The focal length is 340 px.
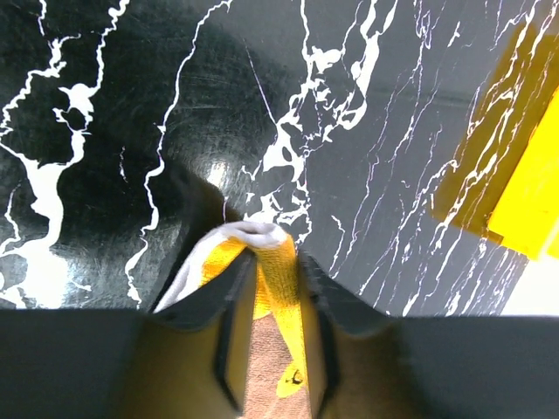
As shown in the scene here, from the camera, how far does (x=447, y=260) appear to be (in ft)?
1.179

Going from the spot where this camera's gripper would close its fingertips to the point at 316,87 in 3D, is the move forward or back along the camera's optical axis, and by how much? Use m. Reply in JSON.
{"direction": "forward", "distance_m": 0.020}

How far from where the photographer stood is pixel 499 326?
1.32 inches

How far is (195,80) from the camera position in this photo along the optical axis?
133 mm

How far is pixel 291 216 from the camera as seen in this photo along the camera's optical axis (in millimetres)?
194

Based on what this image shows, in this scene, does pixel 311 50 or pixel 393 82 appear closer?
pixel 311 50

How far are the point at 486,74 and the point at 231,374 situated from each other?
0.295 metres

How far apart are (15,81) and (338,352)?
0.119m

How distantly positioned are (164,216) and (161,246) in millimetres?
14

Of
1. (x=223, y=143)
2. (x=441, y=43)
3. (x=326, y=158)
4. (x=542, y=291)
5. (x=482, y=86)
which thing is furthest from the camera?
(x=542, y=291)

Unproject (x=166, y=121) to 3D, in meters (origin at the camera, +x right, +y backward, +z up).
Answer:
(-0.045, -0.132, 0.035)

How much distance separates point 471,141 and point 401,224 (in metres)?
0.099

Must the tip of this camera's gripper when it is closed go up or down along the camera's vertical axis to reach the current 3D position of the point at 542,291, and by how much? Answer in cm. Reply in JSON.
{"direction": "down", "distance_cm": 12.5}

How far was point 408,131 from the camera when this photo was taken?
0.230m

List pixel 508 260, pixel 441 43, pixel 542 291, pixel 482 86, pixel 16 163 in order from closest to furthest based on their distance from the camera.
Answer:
1. pixel 16 163
2. pixel 441 43
3. pixel 482 86
4. pixel 508 260
5. pixel 542 291

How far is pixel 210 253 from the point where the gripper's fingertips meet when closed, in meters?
0.031

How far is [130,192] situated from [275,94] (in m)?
0.077

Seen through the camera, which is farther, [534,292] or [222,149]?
[534,292]

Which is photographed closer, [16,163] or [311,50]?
[16,163]

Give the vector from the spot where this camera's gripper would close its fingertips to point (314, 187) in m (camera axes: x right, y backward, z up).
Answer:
(0.021, -0.046, 0.034)

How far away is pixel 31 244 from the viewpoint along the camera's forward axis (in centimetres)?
12.0

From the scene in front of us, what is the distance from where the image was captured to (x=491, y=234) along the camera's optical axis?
41.2 centimetres

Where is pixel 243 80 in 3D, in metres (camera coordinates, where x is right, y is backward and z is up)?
(-0.016, -0.145, 0.056)

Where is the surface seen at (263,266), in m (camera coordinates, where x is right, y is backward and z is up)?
(-0.007, -0.144, -0.023)

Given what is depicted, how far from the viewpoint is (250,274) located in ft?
0.375

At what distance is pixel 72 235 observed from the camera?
5.01 inches
